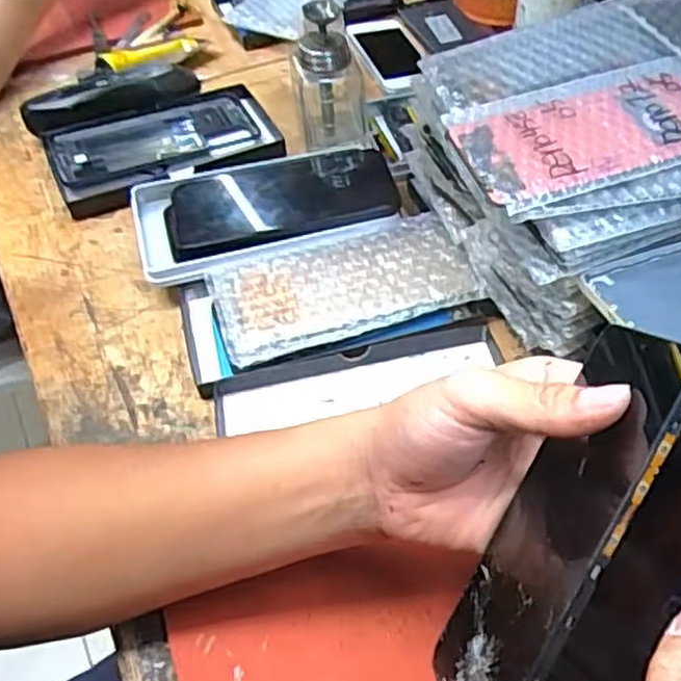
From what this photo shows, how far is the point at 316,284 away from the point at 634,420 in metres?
0.281

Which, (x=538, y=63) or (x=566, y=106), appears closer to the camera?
(x=566, y=106)

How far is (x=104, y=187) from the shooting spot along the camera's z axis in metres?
0.601

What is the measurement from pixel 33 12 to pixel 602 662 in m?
0.664

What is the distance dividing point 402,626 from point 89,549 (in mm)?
153

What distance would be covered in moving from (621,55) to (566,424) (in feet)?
0.967

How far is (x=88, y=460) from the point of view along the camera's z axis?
36.9cm

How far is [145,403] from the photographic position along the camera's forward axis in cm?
47.9

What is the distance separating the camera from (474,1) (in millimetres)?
754

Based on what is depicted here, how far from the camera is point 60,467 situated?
36.5 centimetres

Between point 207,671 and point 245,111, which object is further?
point 245,111

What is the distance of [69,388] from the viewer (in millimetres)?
490

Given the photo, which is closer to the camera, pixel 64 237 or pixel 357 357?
pixel 357 357

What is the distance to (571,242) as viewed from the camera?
1.231 ft

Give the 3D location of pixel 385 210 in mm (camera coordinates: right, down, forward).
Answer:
(35, -93, 527)

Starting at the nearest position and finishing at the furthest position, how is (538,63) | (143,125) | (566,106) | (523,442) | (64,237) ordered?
(523,442)
(566,106)
(538,63)
(64,237)
(143,125)

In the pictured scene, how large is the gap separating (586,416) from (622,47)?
30.2 centimetres

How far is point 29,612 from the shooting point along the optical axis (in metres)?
0.359

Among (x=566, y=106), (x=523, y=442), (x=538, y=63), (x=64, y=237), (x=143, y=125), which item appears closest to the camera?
(x=523, y=442)

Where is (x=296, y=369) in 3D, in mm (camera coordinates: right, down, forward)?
(-24, 19, 474)

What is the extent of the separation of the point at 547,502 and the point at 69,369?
0.331 metres

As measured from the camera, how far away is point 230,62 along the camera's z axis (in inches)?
28.68

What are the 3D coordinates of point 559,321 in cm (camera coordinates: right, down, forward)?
(13.1, -1.1, 41.7)
